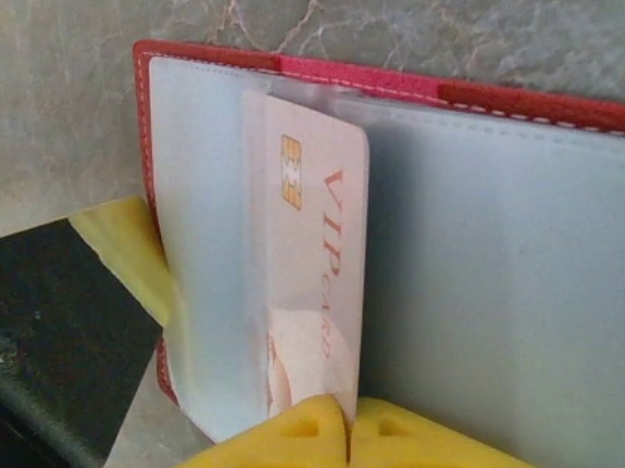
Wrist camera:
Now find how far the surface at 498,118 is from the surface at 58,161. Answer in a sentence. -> distance from the surface at 58,161 to the surface at 498,118 is roughly 22.0 centimeters
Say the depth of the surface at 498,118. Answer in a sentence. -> The surface at 498,118 has a depth from the camera of 7.3 centimeters.
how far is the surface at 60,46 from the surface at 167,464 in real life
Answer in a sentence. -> The actual distance between the surface at 167,464 and the surface at 60,46 is close to 15.7 centimeters.
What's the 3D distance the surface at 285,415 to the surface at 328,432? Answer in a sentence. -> As the crow flies, the surface at 285,415 to the surface at 328,432 is 0.8 centimeters.
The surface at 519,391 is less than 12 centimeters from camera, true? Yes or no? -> yes
